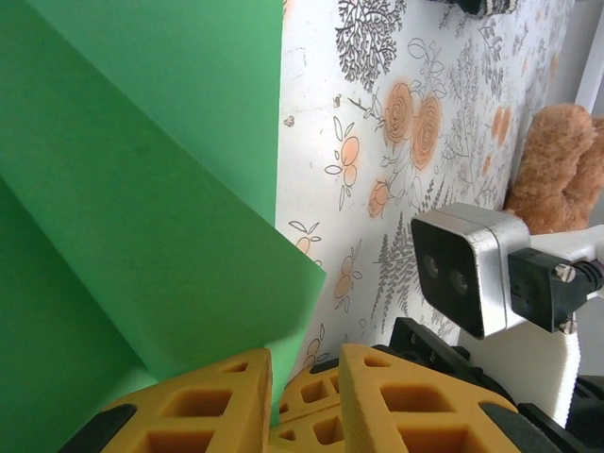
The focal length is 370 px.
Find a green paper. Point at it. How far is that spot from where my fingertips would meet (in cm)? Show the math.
Where the fingertips would meet: pixel (305, 364), depth: about 9.3 cm
Green paper: pixel (200, 283), depth: about 8.0 cm
Ahead = object depth - fingertip depth = 8.0 - 9.3 = -1.3 cm
Right of the fingertips: about -2.3 cm
Down from the fingertips: about -2.3 cm
Straight-line distance = sqrt(ahead^2 + right^2 + down^2) = sqrt((-1.3)^2 + (-2.3)^2 + (-2.3)^2) = 3.5 cm
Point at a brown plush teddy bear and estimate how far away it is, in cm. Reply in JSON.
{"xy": [559, 183], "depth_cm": 43.4}
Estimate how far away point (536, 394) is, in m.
0.135
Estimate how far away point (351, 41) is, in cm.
12.6
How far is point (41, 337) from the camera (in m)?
0.068
